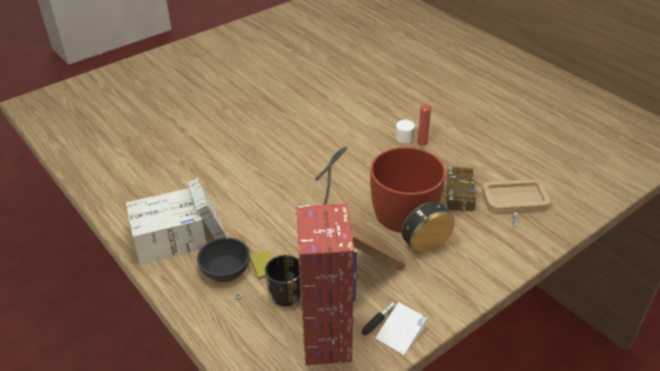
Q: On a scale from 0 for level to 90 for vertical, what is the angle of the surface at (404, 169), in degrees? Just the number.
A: 85
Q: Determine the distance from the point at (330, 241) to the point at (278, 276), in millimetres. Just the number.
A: 257
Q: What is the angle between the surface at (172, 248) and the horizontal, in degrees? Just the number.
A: 90
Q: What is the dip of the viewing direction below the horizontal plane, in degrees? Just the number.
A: 40
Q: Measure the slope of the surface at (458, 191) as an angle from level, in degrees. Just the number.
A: 0
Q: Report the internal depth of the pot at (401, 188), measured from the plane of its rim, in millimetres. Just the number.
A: 96
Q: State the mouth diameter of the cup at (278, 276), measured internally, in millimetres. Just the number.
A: 53
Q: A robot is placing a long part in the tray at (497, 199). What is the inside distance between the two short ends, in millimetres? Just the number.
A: 91
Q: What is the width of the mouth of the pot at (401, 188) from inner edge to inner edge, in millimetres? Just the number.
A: 117
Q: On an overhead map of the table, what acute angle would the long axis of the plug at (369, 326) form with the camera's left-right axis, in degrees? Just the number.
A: 49
